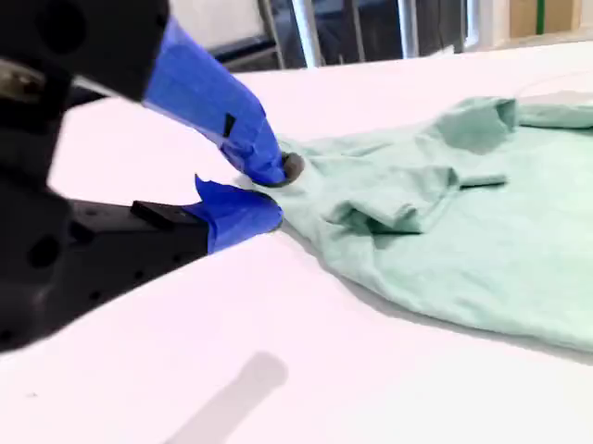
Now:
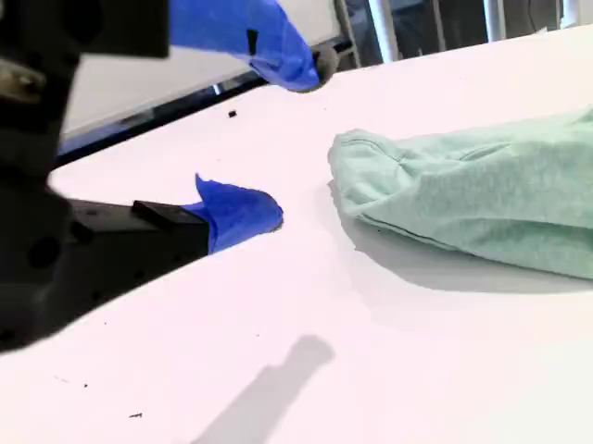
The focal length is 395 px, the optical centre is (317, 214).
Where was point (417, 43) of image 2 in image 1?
[338, 48]
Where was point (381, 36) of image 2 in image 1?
[305, 38]
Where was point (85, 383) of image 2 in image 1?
out of view
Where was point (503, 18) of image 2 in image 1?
[415, 33]
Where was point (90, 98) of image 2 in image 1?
out of view
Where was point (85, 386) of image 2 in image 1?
out of view
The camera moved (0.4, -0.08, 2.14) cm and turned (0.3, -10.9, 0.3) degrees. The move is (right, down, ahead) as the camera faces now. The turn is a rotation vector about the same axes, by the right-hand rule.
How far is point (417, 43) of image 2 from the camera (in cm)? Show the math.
Same point in image 1: (338, 48)
Lens distortion: too large to triangulate
Depth ≈ 215.5 cm
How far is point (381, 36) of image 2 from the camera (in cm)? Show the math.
Same point in image 1: (305, 38)
Lens distortion: too large to triangulate
Depth ≈ 210.6 cm
